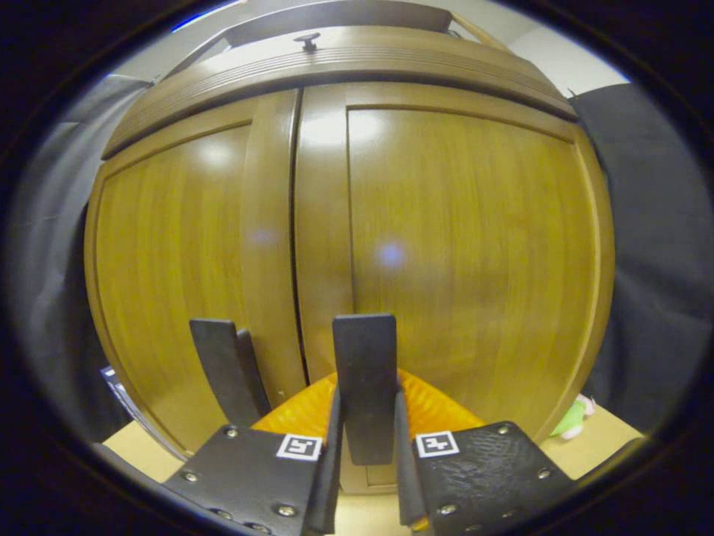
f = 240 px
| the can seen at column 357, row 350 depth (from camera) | No can visible. |
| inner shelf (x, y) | Not found. |
